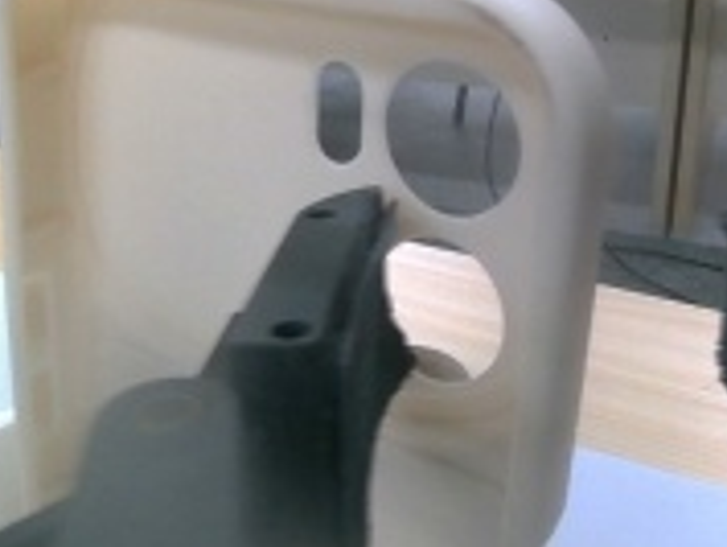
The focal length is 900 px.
Please tell me the depth of point (330, 483) as seen from the camera.
A) 5.3 inches
B) 3.0 inches
C) 9.6 inches
Answer: B
Which lies at a shorter distance from the camera: point (712, 326) or the case at (166, 125)?
A) point (712, 326)
B) the case at (166, 125)
Answer: B
At what distance from the camera does point (14, 84) appear?
A) 2.9 inches
B) 7.7 inches
C) 4.7 inches
Answer: C
Please tell me whether point (174, 220) or point (277, 347) is farther from the camera.
A) point (174, 220)
B) point (277, 347)
Answer: A
